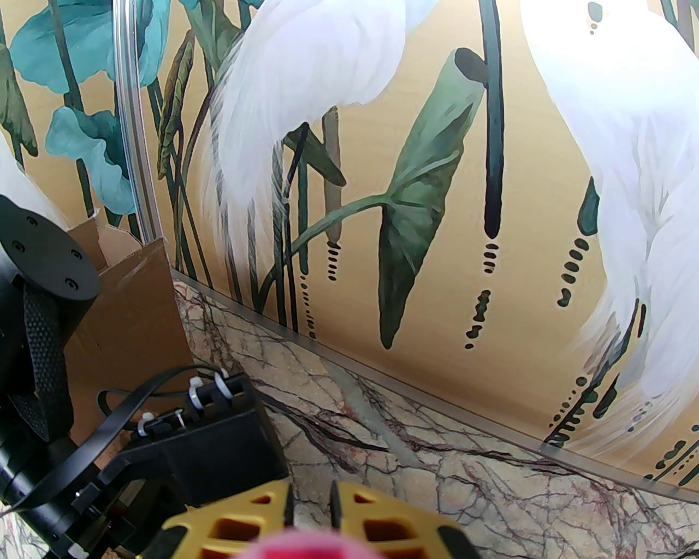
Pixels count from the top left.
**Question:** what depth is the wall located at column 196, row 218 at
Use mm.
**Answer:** about 598 mm

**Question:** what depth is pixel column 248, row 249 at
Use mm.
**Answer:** about 549 mm

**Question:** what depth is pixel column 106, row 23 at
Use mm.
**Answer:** about 440 mm

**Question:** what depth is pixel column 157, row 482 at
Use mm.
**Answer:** about 156 mm

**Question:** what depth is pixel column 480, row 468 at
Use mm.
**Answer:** about 340 mm

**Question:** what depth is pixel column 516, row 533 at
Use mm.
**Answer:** about 261 mm

